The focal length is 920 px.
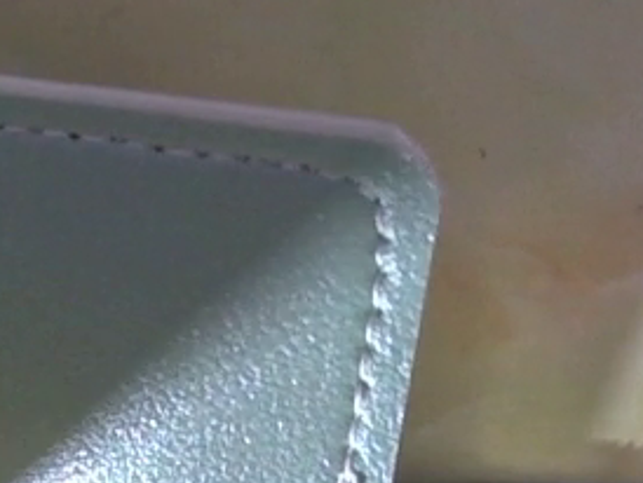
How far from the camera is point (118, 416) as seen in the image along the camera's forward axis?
80 millimetres

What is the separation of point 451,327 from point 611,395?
0.058 feet

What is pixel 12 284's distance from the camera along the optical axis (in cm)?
7.5

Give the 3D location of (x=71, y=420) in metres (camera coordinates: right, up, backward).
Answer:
(-0.022, -0.016, -0.080)

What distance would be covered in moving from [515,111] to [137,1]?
3.4cm

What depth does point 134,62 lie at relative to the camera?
78mm

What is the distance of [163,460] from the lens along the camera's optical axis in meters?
0.081

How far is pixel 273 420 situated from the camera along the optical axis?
0.081 metres

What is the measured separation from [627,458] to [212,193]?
5.2 cm

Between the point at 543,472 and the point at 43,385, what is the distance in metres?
0.051

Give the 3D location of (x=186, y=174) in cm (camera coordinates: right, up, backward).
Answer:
(-1.1, 0.5, -7.3)

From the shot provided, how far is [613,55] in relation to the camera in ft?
0.270

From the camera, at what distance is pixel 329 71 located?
0.080 metres

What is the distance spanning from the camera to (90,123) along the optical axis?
2.80 inches

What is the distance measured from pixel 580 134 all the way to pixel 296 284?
0.029 metres

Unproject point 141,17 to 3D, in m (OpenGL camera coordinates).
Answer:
(-0.015, 0.019, -0.076)

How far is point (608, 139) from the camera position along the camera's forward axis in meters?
0.085
